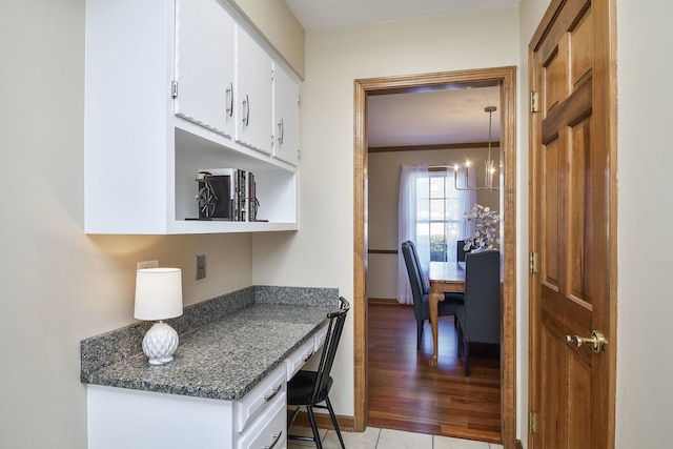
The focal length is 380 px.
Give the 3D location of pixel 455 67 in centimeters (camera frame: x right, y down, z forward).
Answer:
(72, -94, 229)

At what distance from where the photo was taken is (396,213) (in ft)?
20.2

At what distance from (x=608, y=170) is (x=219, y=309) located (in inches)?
72.5

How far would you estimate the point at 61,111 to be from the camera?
3.94ft

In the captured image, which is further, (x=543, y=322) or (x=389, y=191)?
(x=389, y=191)

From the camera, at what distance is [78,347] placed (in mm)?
1259

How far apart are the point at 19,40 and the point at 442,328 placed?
15.5 ft

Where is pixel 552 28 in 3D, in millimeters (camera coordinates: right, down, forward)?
(911, -825, 1604)

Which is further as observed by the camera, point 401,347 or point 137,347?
point 401,347

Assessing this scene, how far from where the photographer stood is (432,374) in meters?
3.30

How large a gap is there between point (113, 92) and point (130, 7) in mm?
278

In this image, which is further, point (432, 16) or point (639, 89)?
point (432, 16)

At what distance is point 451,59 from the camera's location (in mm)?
2299

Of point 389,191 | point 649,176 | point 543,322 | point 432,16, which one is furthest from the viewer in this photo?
point 389,191

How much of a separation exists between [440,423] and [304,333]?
135 cm

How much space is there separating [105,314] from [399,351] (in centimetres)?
307

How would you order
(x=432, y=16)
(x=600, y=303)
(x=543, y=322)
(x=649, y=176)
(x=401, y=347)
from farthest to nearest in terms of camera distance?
1. (x=401, y=347)
2. (x=432, y=16)
3. (x=543, y=322)
4. (x=600, y=303)
5. (x=649, y=176)

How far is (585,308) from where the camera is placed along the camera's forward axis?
1.26 m

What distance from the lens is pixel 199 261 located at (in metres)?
1.95

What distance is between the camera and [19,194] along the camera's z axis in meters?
1.07

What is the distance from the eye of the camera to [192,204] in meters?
1.84

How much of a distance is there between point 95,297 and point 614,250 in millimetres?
1644

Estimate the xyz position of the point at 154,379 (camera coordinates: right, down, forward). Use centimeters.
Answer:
(-59, 50, 124)
